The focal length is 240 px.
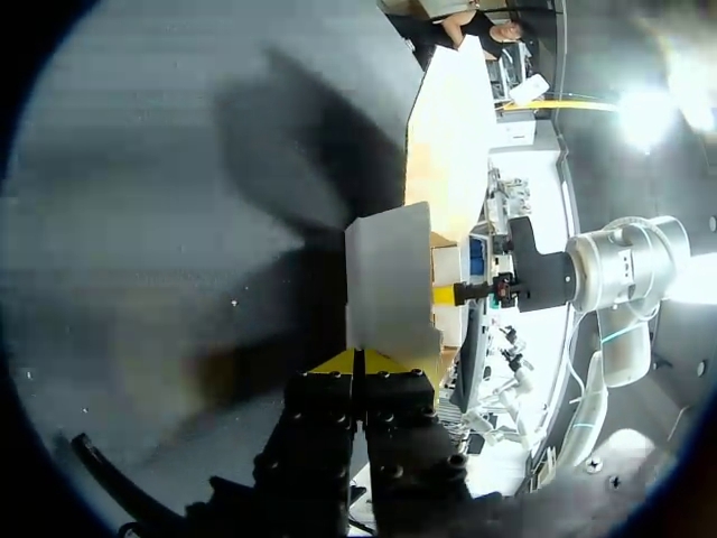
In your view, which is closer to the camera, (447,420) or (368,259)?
(368,259)

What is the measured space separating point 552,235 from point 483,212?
1.687 metres

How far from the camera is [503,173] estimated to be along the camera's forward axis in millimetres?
4211

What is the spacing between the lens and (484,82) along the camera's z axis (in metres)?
0.140

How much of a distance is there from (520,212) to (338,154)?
522.5 centimetres

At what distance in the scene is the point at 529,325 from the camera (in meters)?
3.683

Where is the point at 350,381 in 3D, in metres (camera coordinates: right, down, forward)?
(-0.004, 0.042, 0.076)

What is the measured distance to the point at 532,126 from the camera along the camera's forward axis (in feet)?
8.950

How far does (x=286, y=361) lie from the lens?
10.7cm

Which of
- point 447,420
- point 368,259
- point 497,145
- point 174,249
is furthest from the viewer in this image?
point 497,145

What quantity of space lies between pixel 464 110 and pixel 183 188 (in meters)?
0.168

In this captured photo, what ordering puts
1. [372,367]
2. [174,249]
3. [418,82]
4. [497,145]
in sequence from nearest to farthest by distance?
[174,249]
[372,367]
[418,82]
[497,145]

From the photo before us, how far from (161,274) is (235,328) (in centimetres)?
3.8

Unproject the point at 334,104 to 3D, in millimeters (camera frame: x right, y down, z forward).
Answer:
(-19, -114, 143)

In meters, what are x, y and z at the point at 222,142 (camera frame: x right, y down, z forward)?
(-0.058, -0.051, 0.078)

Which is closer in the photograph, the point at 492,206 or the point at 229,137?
the point at 229,137

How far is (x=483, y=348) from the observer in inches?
61.80

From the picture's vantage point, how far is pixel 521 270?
0.707 feet

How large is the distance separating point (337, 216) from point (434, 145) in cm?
7.3

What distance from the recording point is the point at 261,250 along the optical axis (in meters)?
0.099

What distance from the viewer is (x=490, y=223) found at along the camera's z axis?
390.9 cm

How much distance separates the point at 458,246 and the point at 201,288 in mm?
280
